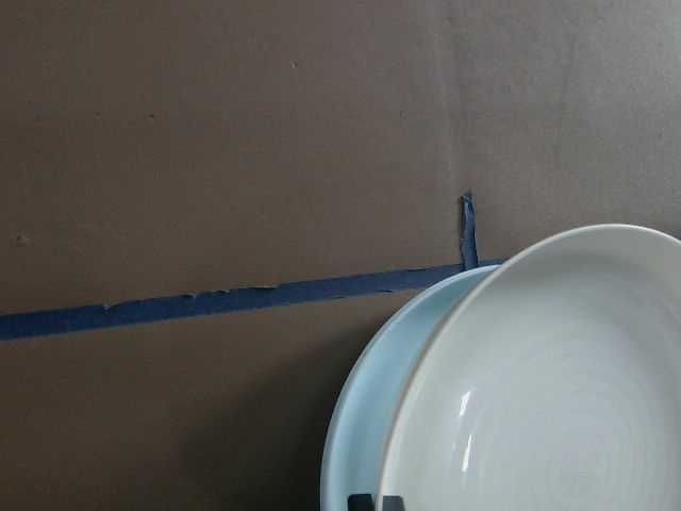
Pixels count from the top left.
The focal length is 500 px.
(1) If you measured straight from point (132, 138) to point (398, 235) with a ruler, what would you get?
A: 3.0 in
B: 4.8 in
Solution: B
(2) From the camera, how far is point (120, 246)?
A: 4.4 in
B: 1.3 in
C: 7.9 in
D: 2.4 in
Solution: C
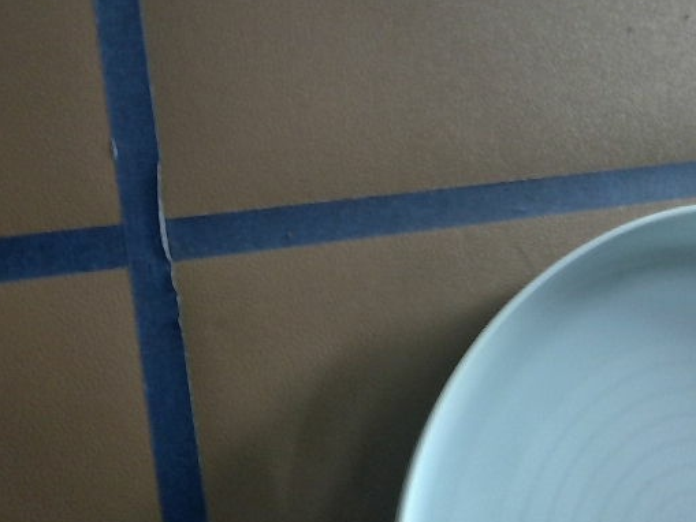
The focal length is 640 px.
(3) If you measured straight from point (58, 150) to point (468, 513) with a ruler, what would you get?
A: 20.0 in
B: 5.2 in
C: 39.1 in
D: 10.2 in
Solution: B
(4) From the camera, how far is point (193, 289)?
A: 3.5 in
B: 6.1 in
C: 10.9 in
Solution: B
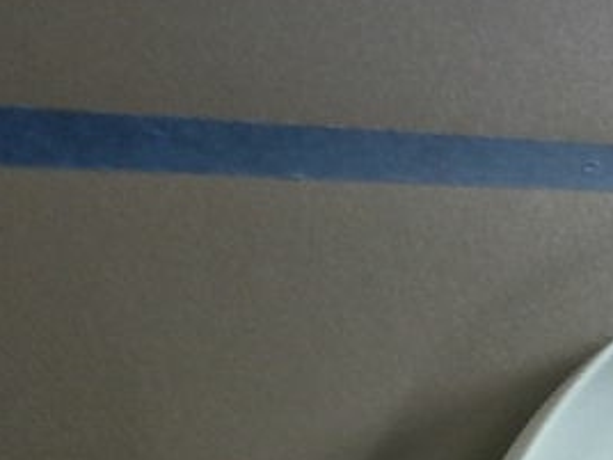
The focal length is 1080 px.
(5) If you measured straight from point (44, 56) to point (184, 410) with a ruler, what would you get?
A: 5.3 in
B: 2.5 in
C: 1.2 in
Solution: B
(6) From the camera, how far is point (563, 165)?
A: 2.9 in
B: 5.1 in
C: 1.7 in
D: 8.8 in
Solution: D
